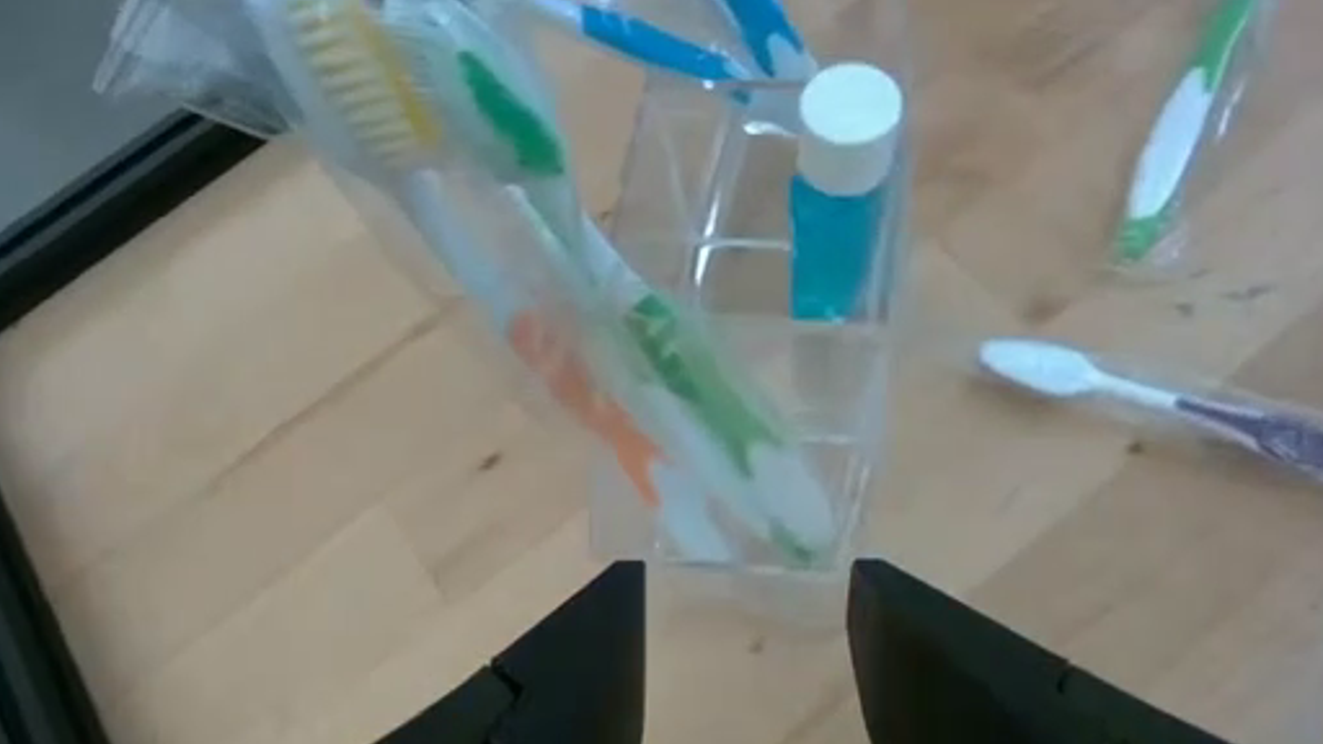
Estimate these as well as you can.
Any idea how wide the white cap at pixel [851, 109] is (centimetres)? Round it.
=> Approximately 2 centimetres.
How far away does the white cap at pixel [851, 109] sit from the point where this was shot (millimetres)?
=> Roughly 184 millimetres from the viewpoint.
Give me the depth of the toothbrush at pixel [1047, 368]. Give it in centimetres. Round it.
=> Approximately 24 centimetres.
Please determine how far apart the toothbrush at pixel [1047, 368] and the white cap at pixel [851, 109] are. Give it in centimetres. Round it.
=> roughly 10 centimetres
